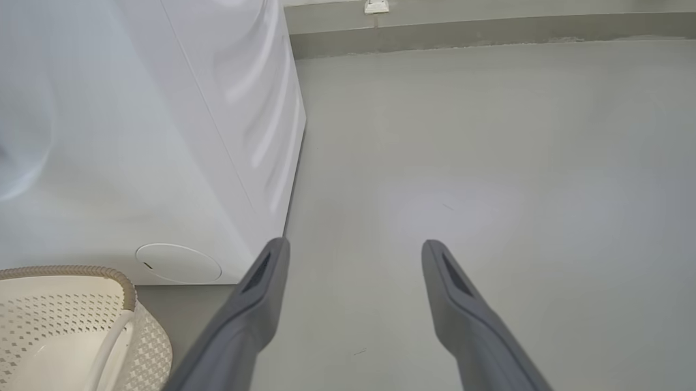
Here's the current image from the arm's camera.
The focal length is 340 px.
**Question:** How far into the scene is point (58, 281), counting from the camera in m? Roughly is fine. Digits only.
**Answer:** 0.38

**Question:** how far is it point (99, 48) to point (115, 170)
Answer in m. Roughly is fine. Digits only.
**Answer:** 0.12

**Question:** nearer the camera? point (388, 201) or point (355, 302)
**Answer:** point (355, 302)

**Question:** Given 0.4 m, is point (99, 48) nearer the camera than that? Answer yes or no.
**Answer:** Yes

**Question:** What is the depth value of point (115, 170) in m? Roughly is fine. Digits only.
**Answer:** 0.30

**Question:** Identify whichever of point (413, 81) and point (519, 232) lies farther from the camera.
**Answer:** point (413, 81)

